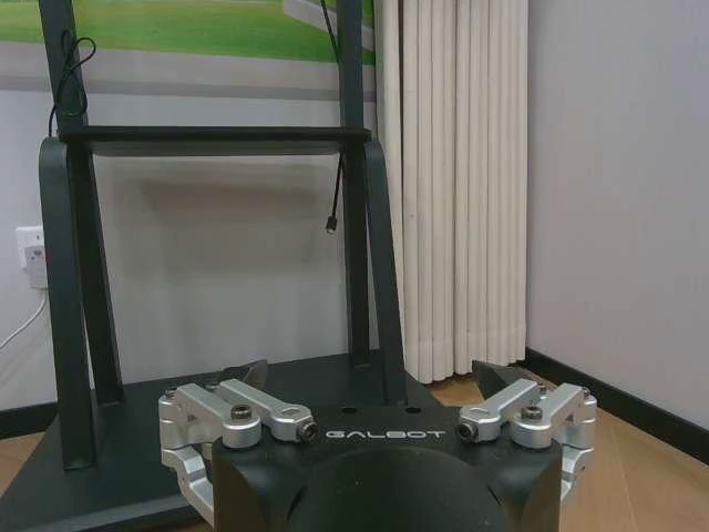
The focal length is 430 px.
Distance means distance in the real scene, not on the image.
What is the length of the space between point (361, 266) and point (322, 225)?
0.17 metres

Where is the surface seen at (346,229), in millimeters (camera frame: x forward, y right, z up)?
(943, -6, 86)

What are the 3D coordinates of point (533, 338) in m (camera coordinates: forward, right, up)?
(1.116, 0.477, -0.179)

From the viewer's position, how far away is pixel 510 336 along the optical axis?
108.6 cm

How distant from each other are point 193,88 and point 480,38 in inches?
24.97

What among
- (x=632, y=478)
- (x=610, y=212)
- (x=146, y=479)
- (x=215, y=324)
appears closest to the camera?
(x=146, y=479)

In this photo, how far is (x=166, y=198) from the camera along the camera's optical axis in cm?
92.6

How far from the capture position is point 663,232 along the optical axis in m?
0.79

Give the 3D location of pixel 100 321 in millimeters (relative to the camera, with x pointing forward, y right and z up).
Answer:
(810, -468, -99)

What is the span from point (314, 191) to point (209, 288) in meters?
0.33

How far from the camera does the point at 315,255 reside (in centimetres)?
105.5

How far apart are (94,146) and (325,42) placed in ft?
1.84

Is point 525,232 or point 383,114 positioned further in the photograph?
point 525,232

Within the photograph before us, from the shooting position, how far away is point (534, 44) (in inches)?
39.88

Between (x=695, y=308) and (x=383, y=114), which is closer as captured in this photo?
(x=695, y=308)

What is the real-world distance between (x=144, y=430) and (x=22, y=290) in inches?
15.72

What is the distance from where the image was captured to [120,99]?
2.844 ft

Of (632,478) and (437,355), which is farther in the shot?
(437,355)

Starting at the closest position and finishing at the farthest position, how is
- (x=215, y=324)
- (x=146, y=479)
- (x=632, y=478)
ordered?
(x=146, y=479) → (x=632, y=478) → (x=215, y=324)

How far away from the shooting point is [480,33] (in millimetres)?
953

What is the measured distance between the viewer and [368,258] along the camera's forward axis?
94.7 cm

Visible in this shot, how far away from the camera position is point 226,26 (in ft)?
2.98

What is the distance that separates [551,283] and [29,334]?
1.16 metres
